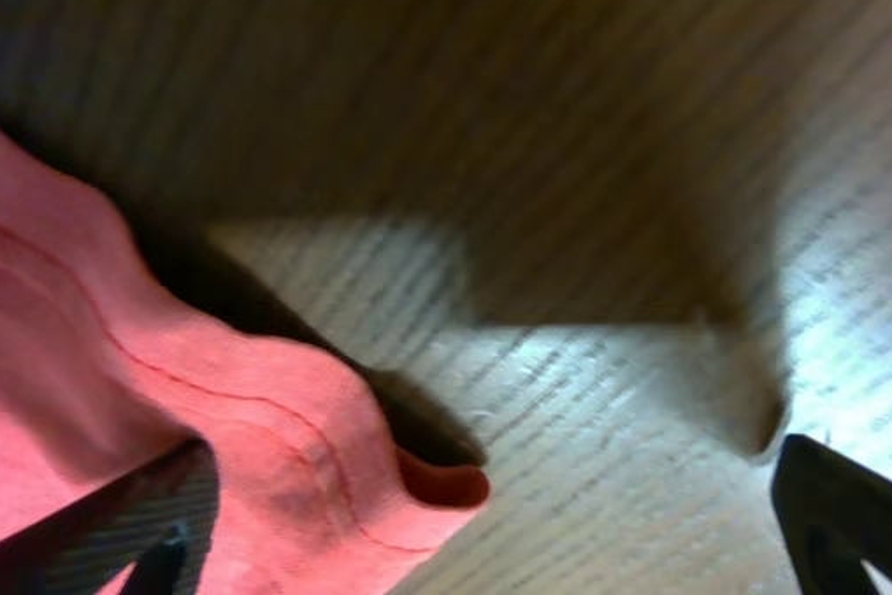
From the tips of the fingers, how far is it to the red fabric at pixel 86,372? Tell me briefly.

6.4 cm away.

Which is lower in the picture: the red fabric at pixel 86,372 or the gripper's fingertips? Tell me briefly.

The gripper's fingertips are lower in the picture.

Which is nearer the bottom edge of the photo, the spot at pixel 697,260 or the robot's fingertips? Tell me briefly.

The robot's fingertips are nearer the bottom of the photo than the spot at pixel 697,260.

